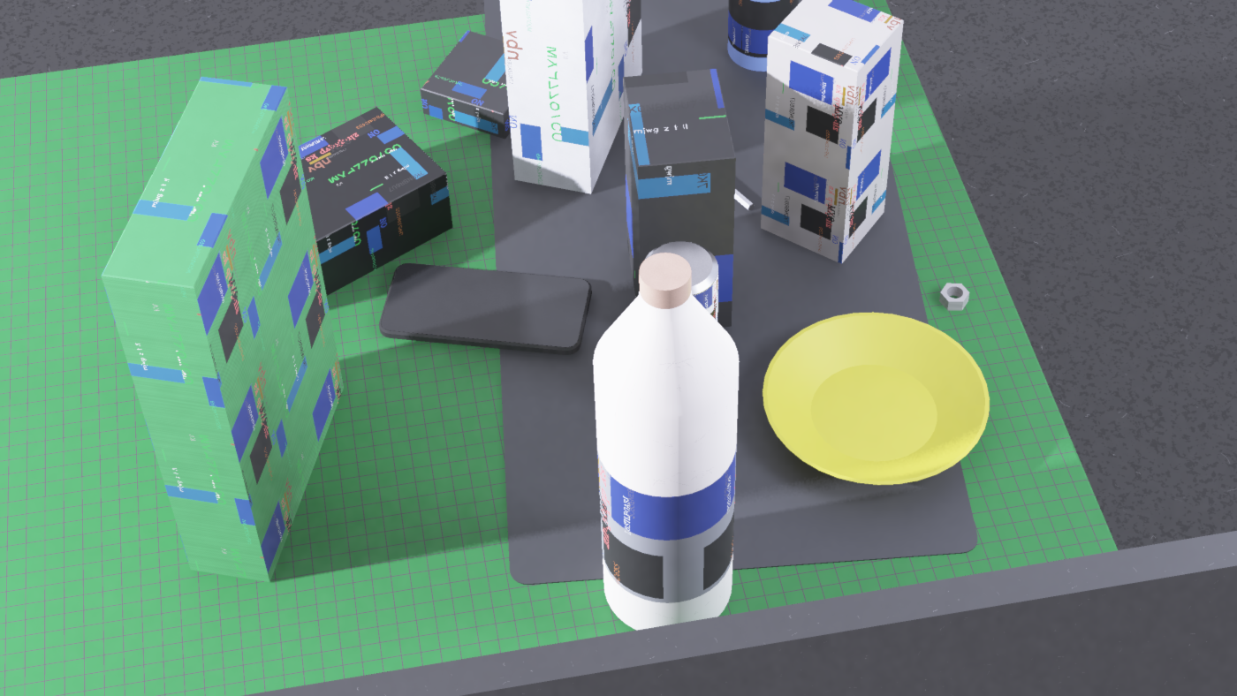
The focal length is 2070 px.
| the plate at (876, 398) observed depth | 1.53 meters |
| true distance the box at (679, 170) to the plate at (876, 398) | 0.23 meters |
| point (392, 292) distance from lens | 1.60 meters |
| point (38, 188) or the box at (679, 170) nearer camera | The box at (679, 170) |
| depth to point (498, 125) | 1.72 meters |
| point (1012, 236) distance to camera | 2.50 meters |
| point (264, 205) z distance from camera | 1.32 meters |
